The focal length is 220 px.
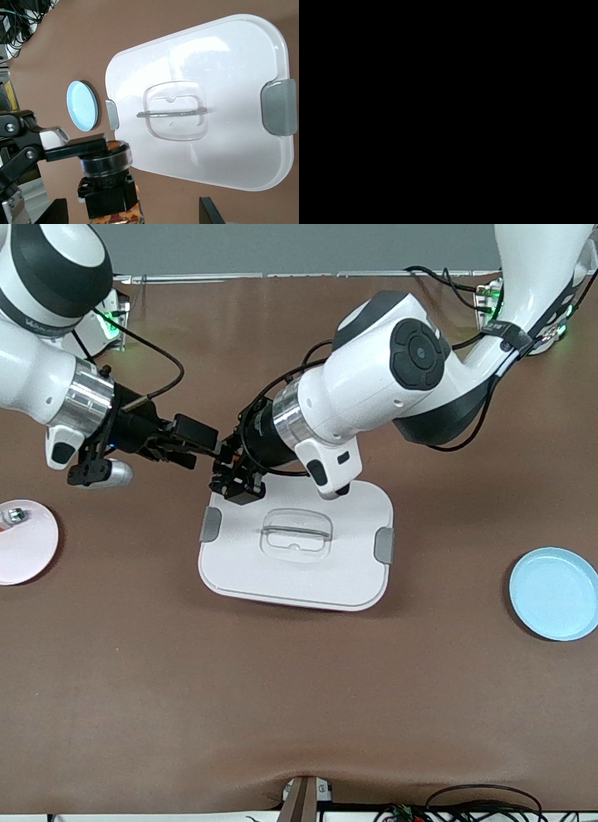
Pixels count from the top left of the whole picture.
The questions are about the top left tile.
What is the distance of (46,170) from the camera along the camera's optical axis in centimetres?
122.2

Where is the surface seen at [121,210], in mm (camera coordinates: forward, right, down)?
(204, -26, 92)

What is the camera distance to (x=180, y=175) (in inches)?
15.14

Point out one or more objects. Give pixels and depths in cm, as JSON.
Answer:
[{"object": "orange switch", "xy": [112, 209], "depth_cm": 20.3}]

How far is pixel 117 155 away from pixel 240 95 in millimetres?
181

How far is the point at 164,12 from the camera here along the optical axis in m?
0.513

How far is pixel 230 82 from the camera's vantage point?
29.3 centimetres

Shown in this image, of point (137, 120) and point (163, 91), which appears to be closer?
point (163, 91)

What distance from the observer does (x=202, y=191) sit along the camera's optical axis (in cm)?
53.7

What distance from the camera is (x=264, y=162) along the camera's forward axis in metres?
0.286

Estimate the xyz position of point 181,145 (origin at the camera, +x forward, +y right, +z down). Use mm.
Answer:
(368, 52, 55)

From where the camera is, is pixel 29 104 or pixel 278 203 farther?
pixel 29 104

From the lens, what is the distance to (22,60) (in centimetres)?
112.9

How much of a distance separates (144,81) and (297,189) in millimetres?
336

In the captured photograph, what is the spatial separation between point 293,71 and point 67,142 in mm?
364

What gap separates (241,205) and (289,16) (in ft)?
1.218

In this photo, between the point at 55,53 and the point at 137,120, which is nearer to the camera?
the point at 137,120

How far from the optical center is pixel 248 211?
462 millimetres
